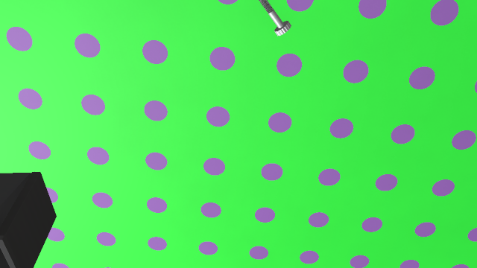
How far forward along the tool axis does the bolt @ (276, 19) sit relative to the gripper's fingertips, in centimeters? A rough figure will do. 17 cm
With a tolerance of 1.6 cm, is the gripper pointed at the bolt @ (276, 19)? nope
